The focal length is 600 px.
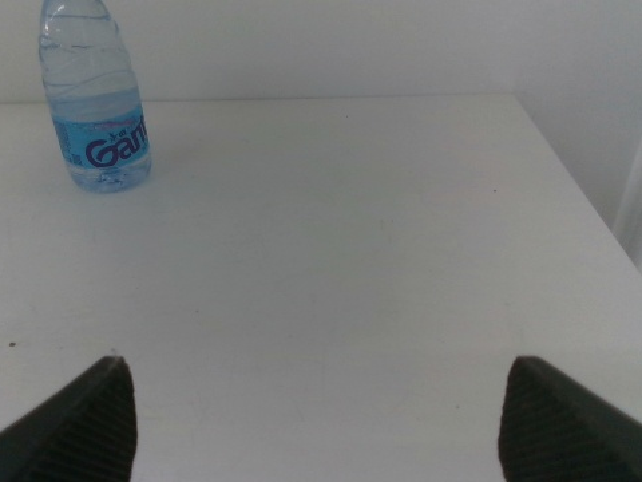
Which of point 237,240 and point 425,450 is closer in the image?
point 425,450

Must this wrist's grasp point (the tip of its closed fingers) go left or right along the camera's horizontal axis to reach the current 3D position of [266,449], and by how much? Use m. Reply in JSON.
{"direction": "left", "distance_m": 0.025}

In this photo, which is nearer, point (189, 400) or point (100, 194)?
point (189, 400)

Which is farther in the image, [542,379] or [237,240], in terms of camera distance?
[237,240]

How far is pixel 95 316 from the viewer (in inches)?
13.61

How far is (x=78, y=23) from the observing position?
402 mm

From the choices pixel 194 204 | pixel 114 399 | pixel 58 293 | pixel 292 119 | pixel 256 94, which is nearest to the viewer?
pixel 114 399

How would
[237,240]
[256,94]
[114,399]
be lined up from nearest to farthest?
1. [114,399]
2. [237,240]
3. [256,94]

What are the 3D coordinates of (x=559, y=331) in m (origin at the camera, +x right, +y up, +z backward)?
(0.132, -0.050, -0.347)

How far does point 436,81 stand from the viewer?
618 mm

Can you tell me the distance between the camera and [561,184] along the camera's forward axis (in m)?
0.482

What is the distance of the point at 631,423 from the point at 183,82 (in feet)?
1.899

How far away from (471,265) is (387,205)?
0.084m

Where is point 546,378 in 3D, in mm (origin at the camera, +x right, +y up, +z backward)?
(38, -23, -106)

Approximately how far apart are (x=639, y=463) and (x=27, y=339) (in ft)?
1.061

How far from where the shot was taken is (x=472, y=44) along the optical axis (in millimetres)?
596

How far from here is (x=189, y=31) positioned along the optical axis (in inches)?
22.71

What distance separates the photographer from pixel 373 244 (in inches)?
16.20

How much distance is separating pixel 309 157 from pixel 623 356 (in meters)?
0.280

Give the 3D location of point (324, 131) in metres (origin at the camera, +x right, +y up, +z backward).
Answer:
(0.003, 0.099, -0.550)

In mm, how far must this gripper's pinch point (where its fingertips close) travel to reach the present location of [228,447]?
178

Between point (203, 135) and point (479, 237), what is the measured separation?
263 mm

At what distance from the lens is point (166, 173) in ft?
1.582

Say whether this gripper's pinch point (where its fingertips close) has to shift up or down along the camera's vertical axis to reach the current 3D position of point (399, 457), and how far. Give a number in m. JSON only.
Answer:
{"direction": "down", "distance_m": 0.066}

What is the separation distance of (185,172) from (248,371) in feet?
0.725

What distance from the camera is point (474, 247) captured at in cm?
41.1

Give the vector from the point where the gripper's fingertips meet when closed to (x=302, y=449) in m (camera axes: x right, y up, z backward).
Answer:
(-0.008, -0.064, -0.161)
